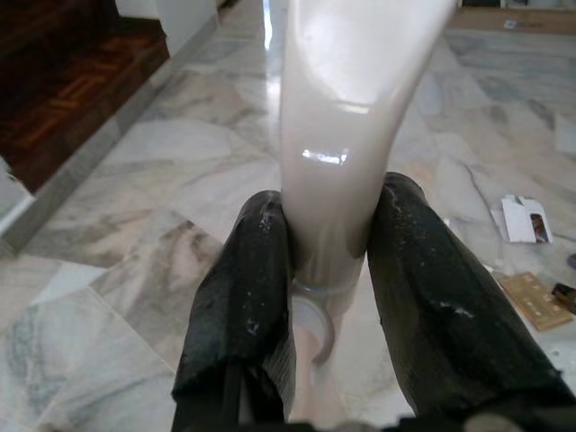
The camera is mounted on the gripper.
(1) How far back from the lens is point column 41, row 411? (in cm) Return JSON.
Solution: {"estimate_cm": 73.9}
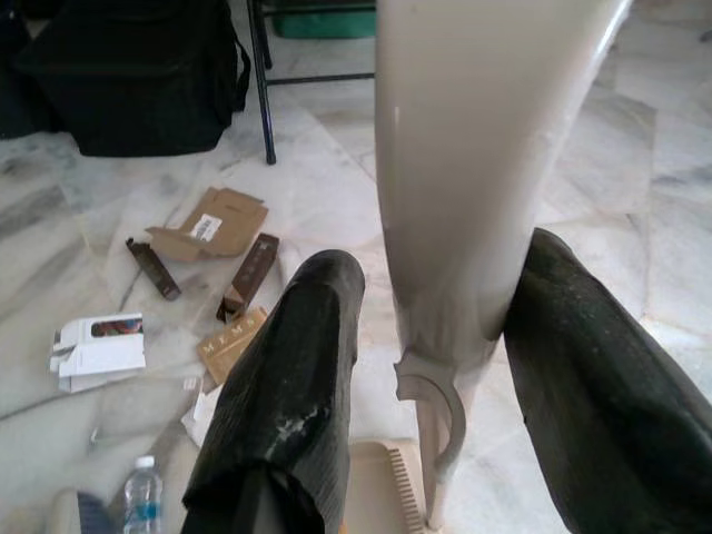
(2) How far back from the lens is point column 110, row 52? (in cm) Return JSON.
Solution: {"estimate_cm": 86.9}
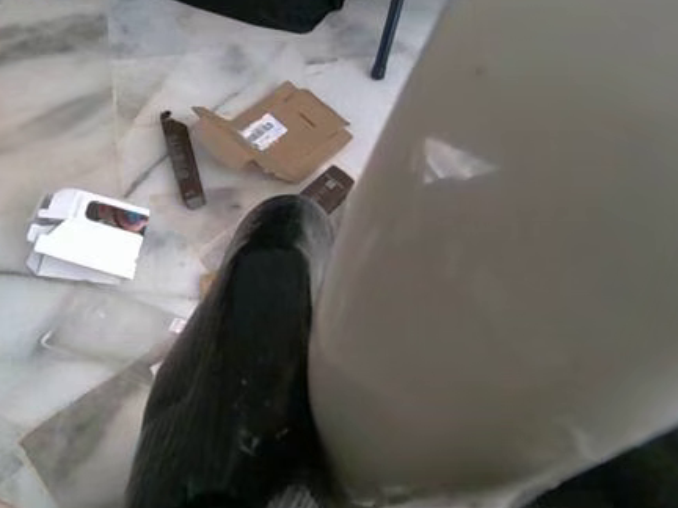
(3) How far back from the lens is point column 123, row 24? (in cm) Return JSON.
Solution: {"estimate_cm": 104.5}
